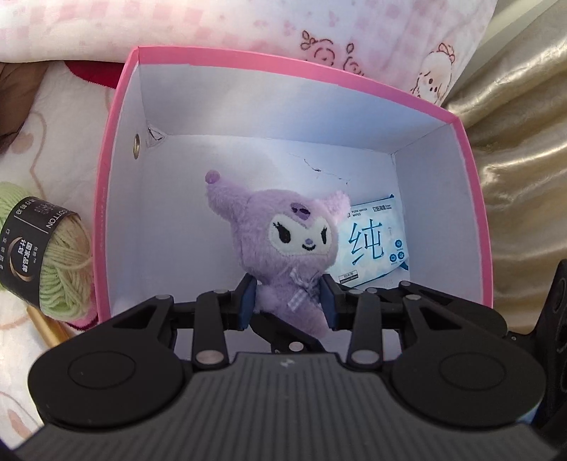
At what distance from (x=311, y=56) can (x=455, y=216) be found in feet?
0.685

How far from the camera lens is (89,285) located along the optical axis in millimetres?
135

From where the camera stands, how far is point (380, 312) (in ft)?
0.271

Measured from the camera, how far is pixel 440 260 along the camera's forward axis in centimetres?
23.7

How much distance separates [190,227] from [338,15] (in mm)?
238

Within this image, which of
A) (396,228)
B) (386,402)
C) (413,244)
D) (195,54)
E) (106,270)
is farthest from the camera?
(413,244)

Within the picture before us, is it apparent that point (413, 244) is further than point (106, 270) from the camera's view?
Yes

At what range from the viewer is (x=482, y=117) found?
41.5 centimetres

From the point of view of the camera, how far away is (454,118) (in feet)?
0.687

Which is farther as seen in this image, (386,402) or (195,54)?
(195,54)

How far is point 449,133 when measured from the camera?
219 mm

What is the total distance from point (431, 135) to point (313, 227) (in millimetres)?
188

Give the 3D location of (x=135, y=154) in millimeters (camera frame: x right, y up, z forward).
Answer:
(-106, 45, 162)

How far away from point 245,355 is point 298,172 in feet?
0.674

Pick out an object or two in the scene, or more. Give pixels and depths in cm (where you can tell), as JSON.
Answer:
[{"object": "gold curtain", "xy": [524, 141]}, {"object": "pink checked pillow", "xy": [247, 28], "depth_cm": 18.3}, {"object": "pink box", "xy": [117, 117], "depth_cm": 10.5}, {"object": "purple plush toy", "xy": [283, 248], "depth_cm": 14.0}]

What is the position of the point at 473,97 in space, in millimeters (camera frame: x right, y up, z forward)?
(371, 239, 385)

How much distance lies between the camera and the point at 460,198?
0.215 m

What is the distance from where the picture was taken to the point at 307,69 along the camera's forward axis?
0.493ft
